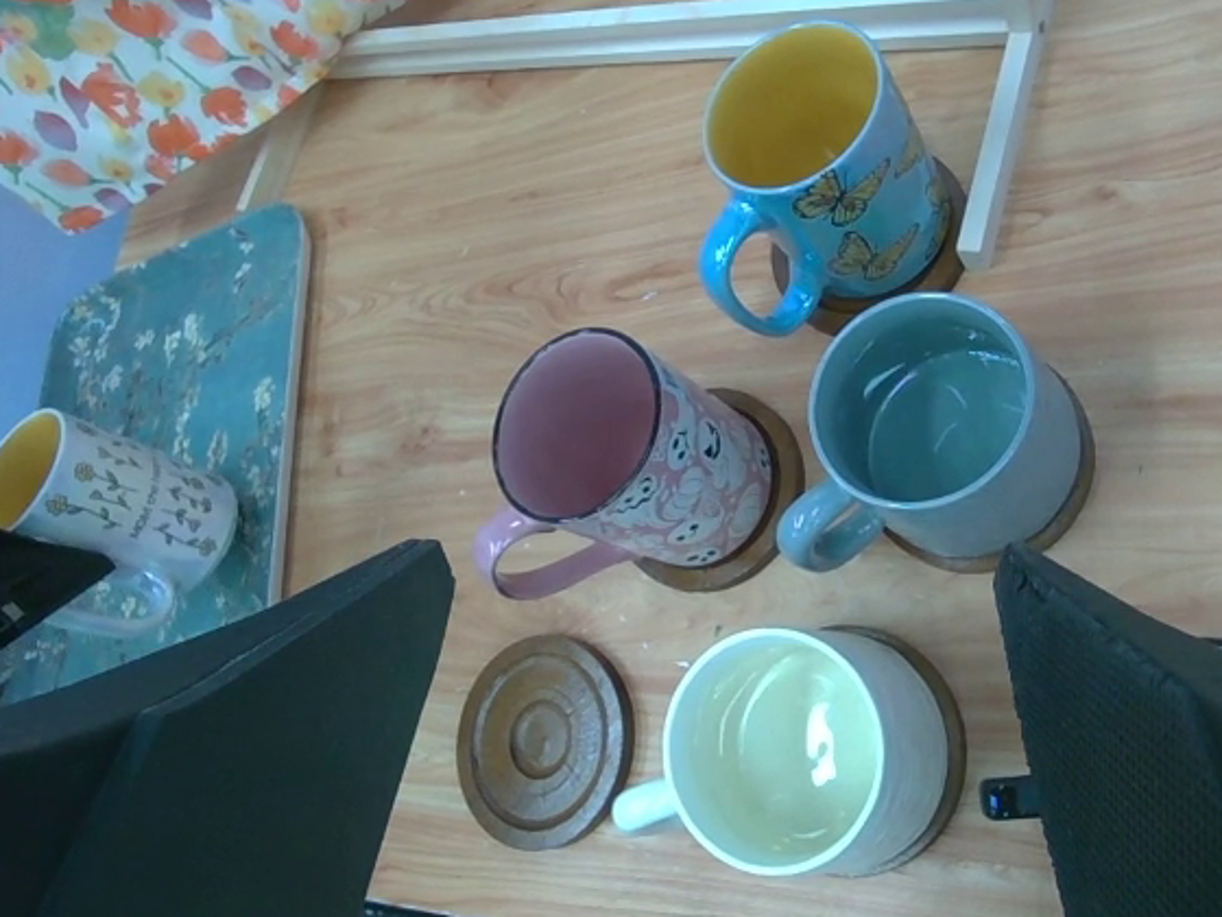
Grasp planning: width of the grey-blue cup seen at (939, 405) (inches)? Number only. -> 4.4
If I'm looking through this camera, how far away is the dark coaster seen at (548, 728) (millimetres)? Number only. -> 501
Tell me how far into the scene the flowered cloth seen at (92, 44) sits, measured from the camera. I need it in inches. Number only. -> 24.9
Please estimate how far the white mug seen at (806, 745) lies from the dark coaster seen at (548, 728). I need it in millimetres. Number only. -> 150
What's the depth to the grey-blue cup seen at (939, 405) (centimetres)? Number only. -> 44.6
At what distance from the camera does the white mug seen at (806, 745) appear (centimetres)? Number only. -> 43.4
